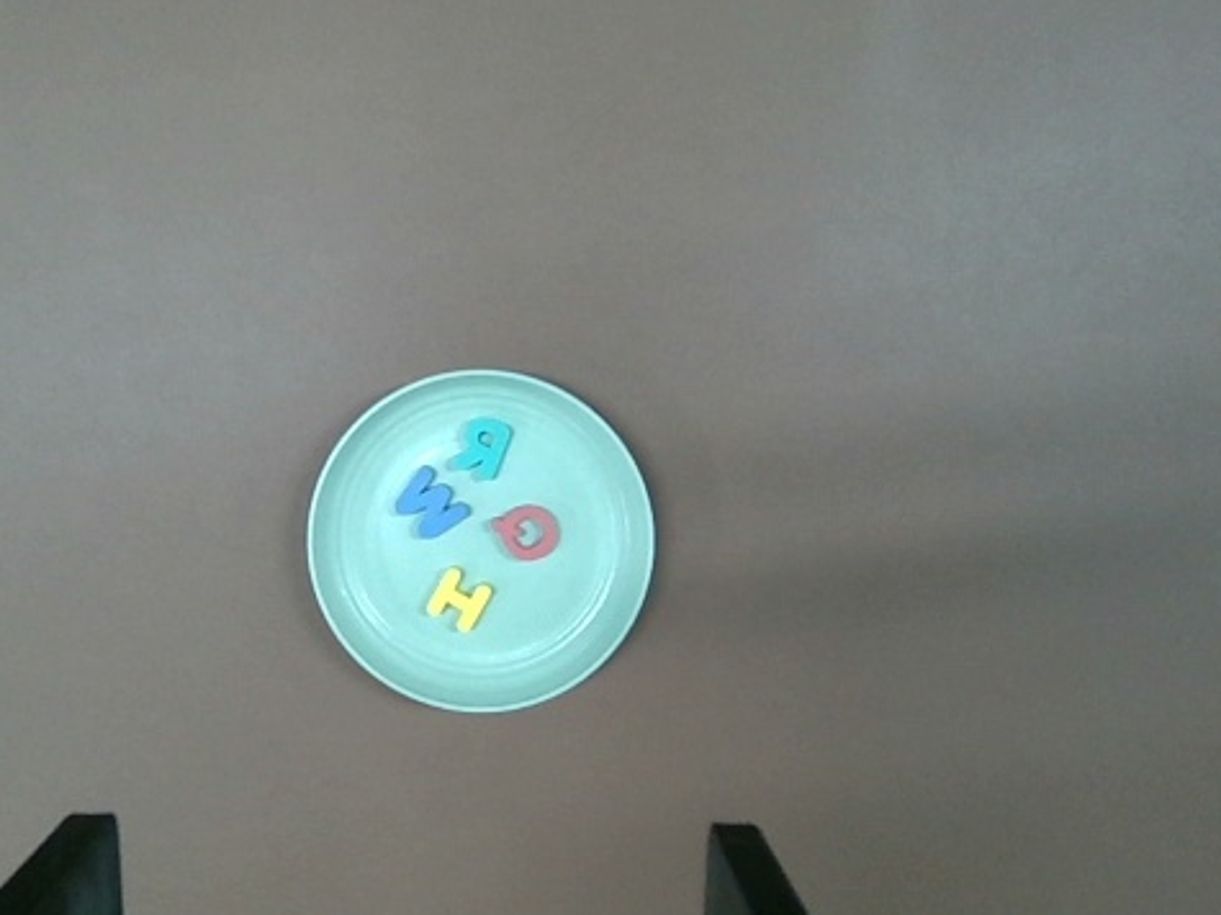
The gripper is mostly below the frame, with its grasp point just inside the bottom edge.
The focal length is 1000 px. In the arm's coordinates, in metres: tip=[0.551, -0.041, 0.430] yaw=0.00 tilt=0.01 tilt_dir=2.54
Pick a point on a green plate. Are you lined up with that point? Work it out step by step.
Green plate: at (479, 543)
Spot straight below the gripper: (470, 542)
Gap right in the image ~ 0.005 m
Gap up in the image ~ -0.001 m
Image right, in the arm's axes = (cos(yaw), sin(yaw)) = (cos(0.00), sin(0.00)) = (1.000, 0.000)
Image up, in the arm's axes = (-sin(yaw), cos(yaw)) = (0.000, 1.000)
Move = gap right * image right + gap up * image up = 0.005 * (1.000, 0.000) + (-0.001) * (0.000, 1.000) = (0.005, -0.001) m
Goal = tip + move = (0.551, -0.041) + (0.005, -0.001) = (0.556, -0.042) m
Length of the move = sqrt(0.005**2 + (-0.001)**2) = 0.005 m
Lined up (within 0.02 m)? 0.005 < 0.02, so yes
